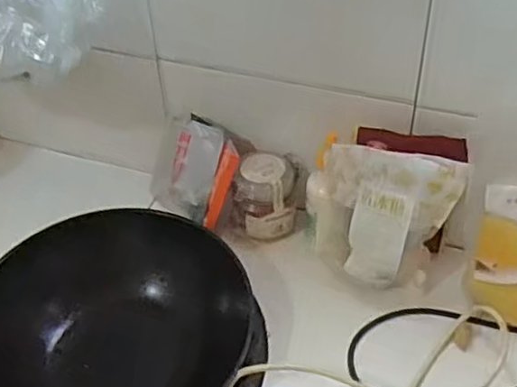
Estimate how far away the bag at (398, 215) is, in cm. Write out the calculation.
Edge pixels: (308, 182), (468, 182)
Actual size ≈ 18.4 cm
Size in pixels = 468 − 308 = 160 px
Focal length ≈ 660 px
Distance from the camera = focal length × actual size / size in pixels = 660 × 18.4 / 160 = 75.9 cm
